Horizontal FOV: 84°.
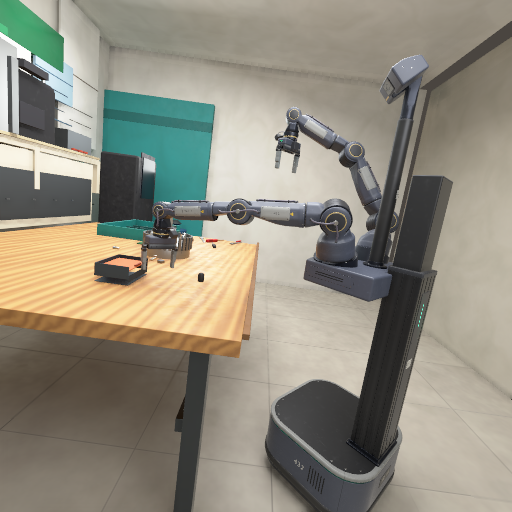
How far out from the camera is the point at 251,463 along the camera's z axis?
4.119ft

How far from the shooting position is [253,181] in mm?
3936

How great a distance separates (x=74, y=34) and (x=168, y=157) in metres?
1.486

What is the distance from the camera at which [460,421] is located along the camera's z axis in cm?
172.8

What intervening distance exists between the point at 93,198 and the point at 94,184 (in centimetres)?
103.8

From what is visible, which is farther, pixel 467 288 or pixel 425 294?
pixel 467 288

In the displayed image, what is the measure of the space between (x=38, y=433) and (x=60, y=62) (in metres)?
3.213

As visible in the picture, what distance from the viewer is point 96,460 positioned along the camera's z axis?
1.172 metres

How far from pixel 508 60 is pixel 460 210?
1316 millimetres

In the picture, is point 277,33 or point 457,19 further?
point 277,33

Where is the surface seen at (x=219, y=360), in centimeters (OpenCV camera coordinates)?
(-25.9, 74.1, 202.1)

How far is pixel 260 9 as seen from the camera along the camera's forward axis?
2.600 m

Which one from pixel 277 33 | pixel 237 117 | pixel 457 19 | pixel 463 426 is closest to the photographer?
pixel 463 426

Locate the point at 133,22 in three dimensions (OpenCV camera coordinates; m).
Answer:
(-1.326, -2.527, 3.086)

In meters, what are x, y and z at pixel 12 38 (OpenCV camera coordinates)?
(-1.927, -1.722, 2.257)

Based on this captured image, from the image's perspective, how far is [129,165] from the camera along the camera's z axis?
307.9 cm

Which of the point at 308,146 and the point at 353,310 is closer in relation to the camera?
the point at 353,310

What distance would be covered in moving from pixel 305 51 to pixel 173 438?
12.332ft

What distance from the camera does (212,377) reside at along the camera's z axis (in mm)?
1819

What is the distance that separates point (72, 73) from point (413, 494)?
13.983ft

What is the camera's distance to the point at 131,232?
2.008 meters

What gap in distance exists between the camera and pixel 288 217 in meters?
0.987

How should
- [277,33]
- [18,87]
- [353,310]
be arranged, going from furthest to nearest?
[353,310] > [277,33] > [18,87]
